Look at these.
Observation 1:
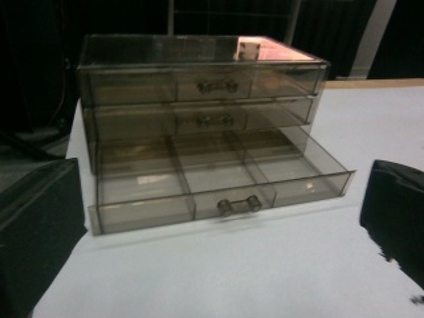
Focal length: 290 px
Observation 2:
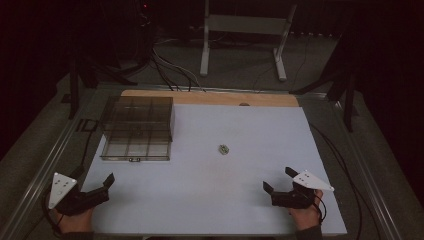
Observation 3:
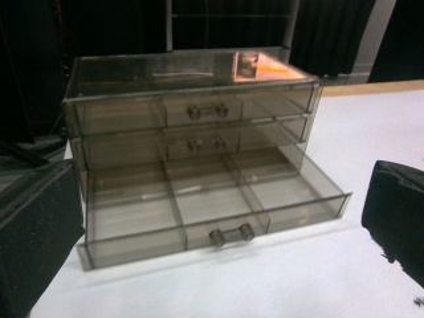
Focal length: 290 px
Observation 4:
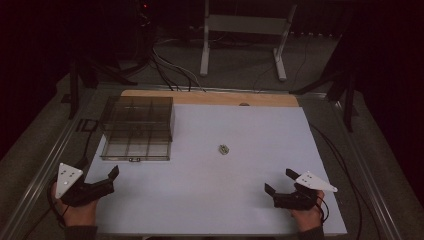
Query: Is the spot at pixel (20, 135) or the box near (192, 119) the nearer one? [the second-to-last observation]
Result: box near (192, 119)
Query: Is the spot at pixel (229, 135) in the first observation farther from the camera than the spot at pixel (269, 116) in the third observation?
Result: yes
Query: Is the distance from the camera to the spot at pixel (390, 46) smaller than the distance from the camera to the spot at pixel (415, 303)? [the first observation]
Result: no
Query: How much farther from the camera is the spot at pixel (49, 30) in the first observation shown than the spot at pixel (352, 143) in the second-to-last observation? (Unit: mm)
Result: 922
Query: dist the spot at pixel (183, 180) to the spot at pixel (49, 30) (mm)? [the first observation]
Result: 1441
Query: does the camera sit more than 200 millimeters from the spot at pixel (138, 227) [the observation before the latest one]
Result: yes
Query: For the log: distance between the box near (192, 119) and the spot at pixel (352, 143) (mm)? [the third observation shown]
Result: 253
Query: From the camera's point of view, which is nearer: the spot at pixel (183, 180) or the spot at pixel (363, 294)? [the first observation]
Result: spot at pixel (363, 294)
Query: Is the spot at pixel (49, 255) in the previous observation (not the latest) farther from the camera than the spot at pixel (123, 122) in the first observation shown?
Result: no
